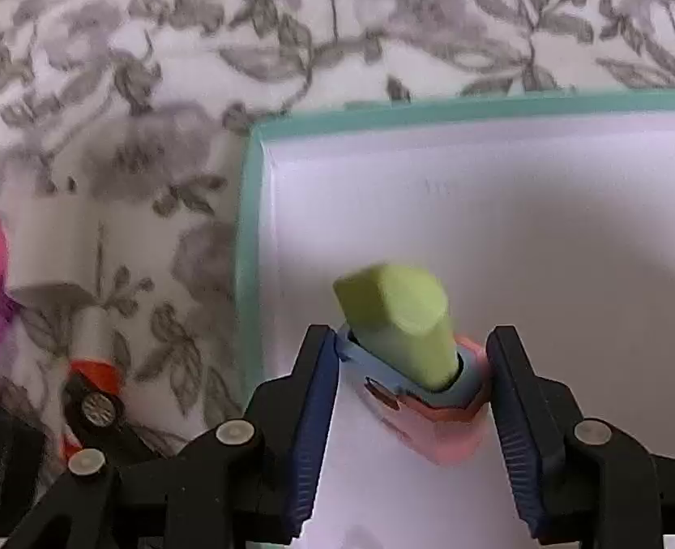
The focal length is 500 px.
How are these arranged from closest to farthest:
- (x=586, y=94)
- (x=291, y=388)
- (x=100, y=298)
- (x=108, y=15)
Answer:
(x=291, y=388) < (x=586, y=94) < (x=100, y=298) < (x=108, y=15)

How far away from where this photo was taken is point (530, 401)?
0.087 m

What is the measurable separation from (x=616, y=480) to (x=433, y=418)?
0.046 m

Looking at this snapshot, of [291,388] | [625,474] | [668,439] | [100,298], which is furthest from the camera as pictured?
[100,298]

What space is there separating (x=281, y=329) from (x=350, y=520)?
76mm

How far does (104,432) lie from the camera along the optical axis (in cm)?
14.2

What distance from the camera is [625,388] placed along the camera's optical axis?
16.9cm

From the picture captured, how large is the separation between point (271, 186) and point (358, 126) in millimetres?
45

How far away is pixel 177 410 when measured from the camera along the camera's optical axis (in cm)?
18.6

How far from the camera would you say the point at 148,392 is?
0.189 m

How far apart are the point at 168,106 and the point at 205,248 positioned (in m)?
0.083

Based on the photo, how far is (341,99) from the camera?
22.5cm

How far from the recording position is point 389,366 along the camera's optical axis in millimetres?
109

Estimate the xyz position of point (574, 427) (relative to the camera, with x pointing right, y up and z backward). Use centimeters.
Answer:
(4.0, -2.8, -7.8)

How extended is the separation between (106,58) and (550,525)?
0.977ft

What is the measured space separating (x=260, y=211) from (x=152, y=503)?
0.435 ft

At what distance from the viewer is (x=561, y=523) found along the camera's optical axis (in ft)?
0.217

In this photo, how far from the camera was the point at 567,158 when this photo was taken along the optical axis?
0.204m

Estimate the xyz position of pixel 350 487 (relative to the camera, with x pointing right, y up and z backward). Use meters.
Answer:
(0.003, -0.077, -0.169)

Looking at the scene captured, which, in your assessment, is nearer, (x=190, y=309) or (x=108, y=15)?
(x=190, y=309)

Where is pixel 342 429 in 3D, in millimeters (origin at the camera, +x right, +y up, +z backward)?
(1, -57, -177)

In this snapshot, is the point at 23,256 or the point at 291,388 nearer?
the point at 291,388

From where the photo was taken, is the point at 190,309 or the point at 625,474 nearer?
the point at 625,474
